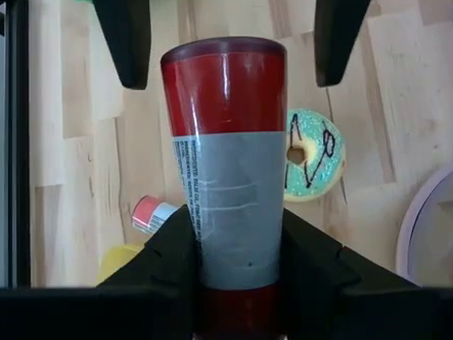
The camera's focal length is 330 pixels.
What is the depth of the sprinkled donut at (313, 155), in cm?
28.4
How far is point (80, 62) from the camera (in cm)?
41.0
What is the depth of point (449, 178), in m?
0.261
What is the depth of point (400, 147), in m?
0.290
